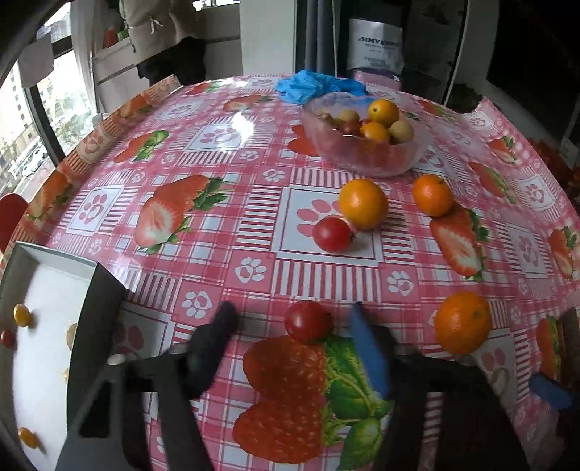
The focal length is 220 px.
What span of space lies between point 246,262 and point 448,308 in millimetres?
129

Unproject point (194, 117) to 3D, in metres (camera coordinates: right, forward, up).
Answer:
(-0.154, 0.283, 0.204)

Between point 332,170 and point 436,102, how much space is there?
1.745 meters

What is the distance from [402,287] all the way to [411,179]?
0.126 meters

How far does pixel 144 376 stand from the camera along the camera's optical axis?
5.8 cm

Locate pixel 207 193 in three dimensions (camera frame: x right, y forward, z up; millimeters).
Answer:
(-74, 181, 47)

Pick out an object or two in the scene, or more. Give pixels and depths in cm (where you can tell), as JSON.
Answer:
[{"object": "pink strawberry-print worktop", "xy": [218, 159], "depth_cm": 20.8}, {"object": "grey-rimmed white tray", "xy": [98, 322]}]

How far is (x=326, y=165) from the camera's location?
0.203 m

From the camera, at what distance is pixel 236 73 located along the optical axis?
0.911 meters

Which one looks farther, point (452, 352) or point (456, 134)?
point (456, 134)

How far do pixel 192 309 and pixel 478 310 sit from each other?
170mm

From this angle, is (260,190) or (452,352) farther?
(260,190)

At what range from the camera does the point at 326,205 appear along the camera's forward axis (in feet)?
0.568

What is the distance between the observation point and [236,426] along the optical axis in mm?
88

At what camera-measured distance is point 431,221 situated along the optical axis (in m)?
0.167

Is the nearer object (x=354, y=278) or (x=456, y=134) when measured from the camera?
(x=354, y=278)

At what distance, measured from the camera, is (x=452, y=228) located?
6.43 inches

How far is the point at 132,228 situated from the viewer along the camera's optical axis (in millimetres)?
160
